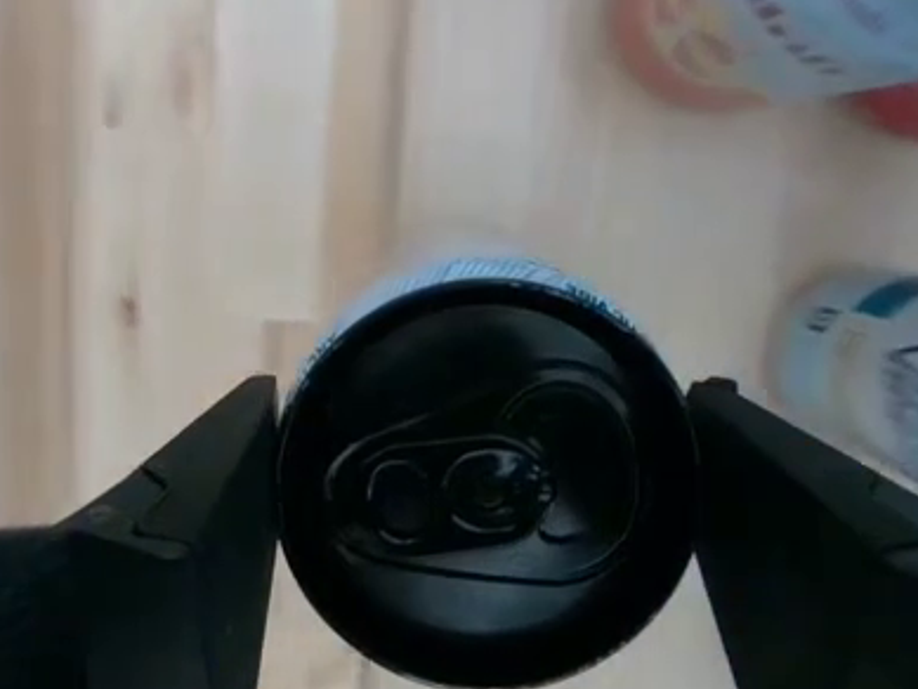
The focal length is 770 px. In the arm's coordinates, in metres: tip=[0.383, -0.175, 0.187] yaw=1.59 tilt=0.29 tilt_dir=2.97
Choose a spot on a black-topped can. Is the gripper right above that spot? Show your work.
Black-topped can: at (484, 480)
Spot straight below the gripper: (490, 422)
Error right in the picture ≈ -0.003 m
Error up in the picture ≈ -0.003 m
Picture right, in the arm's axes = (cos(yaw), sin(yaw)) = (cos(1.59), sin(1.59)) = (-0.019, 1.000)
Picture up, in the arm's axes = (-sin(yaw), cos(yaw)) = (-1.000, -0.019)
Move = error right × picture right + error up × picture up = -0.003 × (-0.019, 1.000) + (-0.003) × (-1.000, -0.019) = (0.003, -0.003) m
New position = tip + move = (0.383, -0.175) + (0.003, -0.003) = (0.386, -0.178) m
Distance to move = √(0.003² + (-0.003)²) = 0.004 m
Lined up (within 0.02 m)? 0.004 < 0.02, so yes
